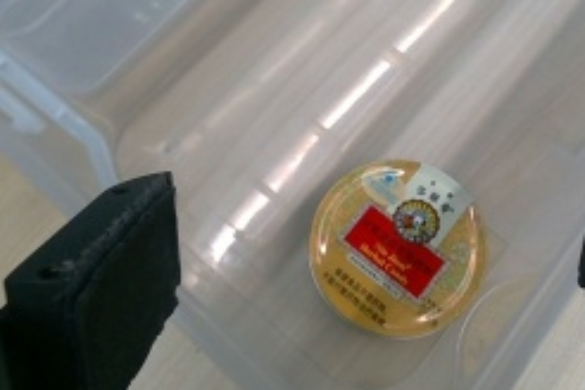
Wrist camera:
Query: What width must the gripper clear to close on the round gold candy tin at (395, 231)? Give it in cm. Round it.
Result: Best guess: 7 centimetres.
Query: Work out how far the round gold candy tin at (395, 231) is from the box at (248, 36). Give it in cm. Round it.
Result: Estimated: 13 centimetres.
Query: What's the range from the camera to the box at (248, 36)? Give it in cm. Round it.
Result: I'd say 27 centimetres.
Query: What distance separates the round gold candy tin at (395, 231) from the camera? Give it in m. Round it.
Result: Somewhere near 0.20 metres.
